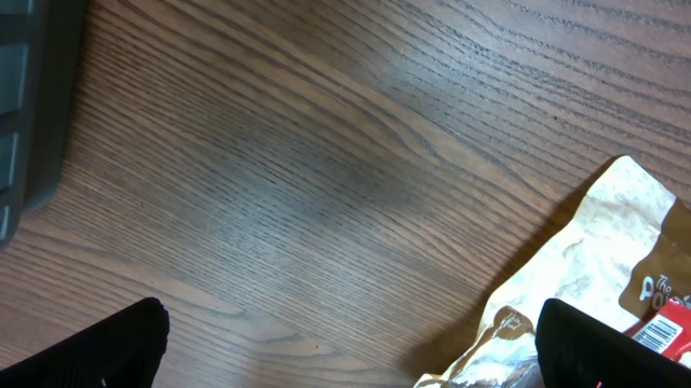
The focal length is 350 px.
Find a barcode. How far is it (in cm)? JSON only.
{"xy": [661, 332], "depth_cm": 18.0}
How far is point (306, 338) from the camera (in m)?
0.239
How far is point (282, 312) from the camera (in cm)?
23.0
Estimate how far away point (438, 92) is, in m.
0.172
